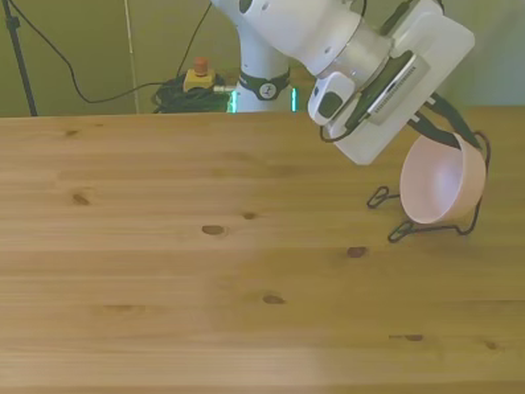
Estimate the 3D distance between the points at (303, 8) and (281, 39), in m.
0.041
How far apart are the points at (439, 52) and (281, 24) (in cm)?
18.6
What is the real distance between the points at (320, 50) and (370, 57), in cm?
5.6
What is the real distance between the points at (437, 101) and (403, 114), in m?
0.041
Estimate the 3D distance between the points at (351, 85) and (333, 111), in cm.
3.8
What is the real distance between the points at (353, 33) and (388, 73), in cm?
6.2
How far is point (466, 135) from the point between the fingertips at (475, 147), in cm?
2.8
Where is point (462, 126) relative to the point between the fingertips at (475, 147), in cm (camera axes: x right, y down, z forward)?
-2.5, -2.5, -1.7
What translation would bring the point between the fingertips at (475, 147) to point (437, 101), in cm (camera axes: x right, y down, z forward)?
-5.8, -5.5, -2.3
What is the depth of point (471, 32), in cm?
58.8
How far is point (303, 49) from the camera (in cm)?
59.7
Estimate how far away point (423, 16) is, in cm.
58.8
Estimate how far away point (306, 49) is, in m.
0.597
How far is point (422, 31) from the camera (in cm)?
59.2
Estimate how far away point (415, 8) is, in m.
0.599
